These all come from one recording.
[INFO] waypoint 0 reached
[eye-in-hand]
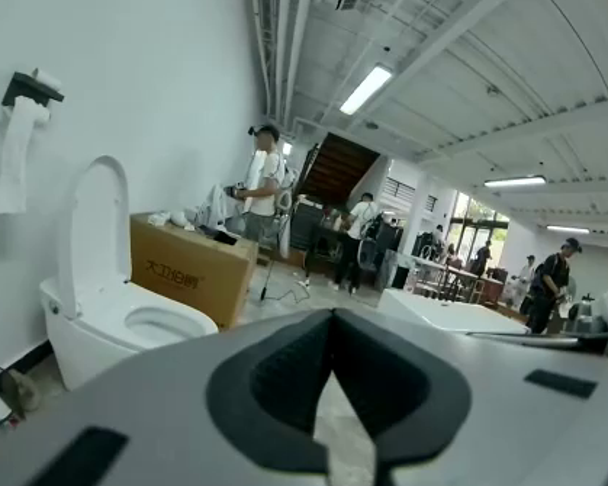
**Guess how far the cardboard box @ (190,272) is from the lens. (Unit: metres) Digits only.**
1.24

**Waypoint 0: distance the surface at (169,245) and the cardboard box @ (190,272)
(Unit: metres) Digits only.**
0.20

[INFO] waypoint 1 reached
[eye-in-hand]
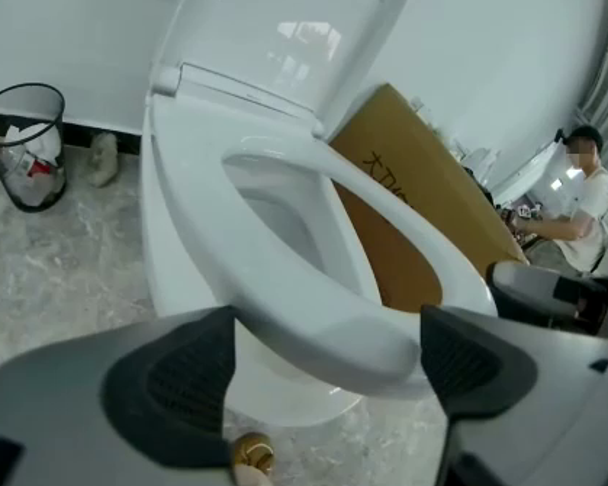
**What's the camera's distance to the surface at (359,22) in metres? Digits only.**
0.30

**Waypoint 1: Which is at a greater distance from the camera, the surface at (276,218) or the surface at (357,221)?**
surface at (357,221)

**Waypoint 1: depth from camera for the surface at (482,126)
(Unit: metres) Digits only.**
1.12

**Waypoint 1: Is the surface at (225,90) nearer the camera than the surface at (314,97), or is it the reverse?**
surface at (225,90)

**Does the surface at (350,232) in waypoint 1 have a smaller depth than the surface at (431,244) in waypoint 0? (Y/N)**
Y

